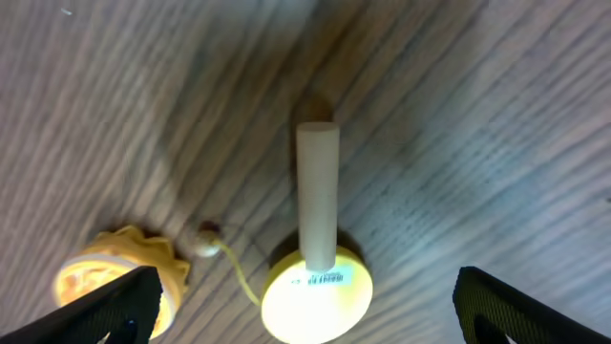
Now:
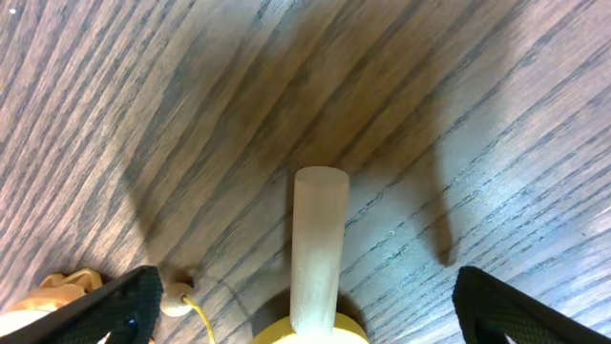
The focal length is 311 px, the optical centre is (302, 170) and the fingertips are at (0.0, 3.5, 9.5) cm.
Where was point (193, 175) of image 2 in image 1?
[214, 137]
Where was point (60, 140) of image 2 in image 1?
[106, 116]
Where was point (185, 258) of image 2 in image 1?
[211, 209]
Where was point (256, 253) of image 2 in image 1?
[268, 201]
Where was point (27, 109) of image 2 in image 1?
[79, 92]
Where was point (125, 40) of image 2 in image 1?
[156, 30]
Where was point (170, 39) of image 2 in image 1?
[191, 27]
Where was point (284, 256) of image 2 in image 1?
[292, 202]
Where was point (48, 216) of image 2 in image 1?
[98, 182]
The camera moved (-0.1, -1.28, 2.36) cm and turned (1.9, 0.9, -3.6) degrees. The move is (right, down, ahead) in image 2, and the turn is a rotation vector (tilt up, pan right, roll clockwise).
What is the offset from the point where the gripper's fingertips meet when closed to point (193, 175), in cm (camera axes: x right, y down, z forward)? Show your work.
Match in image 1: (214, 137)
Lens distortion: small
With the camera's turn undone = (214, 137) rotated by (-1.9, -0.9, 3.6) degrees = (211, 142)
Disparity in y = 142 - 175 = -33 px
Pixels from centre = 142 - 170 = -28 px
Depth = (focal length × move down - pixels from centre × move ahead) / disparity = (311 × (-1.28) - (-28) × 2.36) / (-33) = (-398.08 - (-66.08)) / (-33) = -332 / (-33) = 10.1 cm
Right of the camera = (x - centre x) × depth / focal length = (193 - 302) × 10.1 / 311 = -3.5 cm
Down from the camera = (y - centre y) × depth / focal length = (175 - 170) × 10.1 / 311 = 0.2 cm
Offset = (right, down, depth) - fingertips = (-3.5, 0.2, 10.1) - (0.0, 3.5, 9.5) = (-3.5, -3.3, 0.6) cm
Between the fingers? no
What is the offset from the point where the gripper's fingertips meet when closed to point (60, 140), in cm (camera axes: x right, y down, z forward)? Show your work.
Match in image 1: (106, 116)
Lens distortion: small
With the camera's turn undone = (106, 116) rotated by (-1.9, -0.9, 3.6) degrees = (104, 114)
Disparity in x = 104 - 60 = 44 px
Pixels from centre = 104 - 302 = -198 px
Depth = (focal length × move right - pixels from centre × move ahead) / disparity = (311 × (-0.1) - (-198) × 2.36) / 44 = (-31.1 - (-467.28)) / 44 = 436.18 / 44 = 9.9 cm
Right of the camera = (x - centre x) × depth / focal length = (60 - 302) × 9.9 / 311 = -7.7 cm
Down from the camera = (y - centre y) × depth / focal length = (140 - 170) × 9.9 / 311 = -1.0 cm
Offset = (right, down, depth) - fingertips = (-7.7, -1.0, 9.9) - (0.0, 3.5, 9.5) = (-7.7, -4.5, 0.4) cm
Between the fingers? no
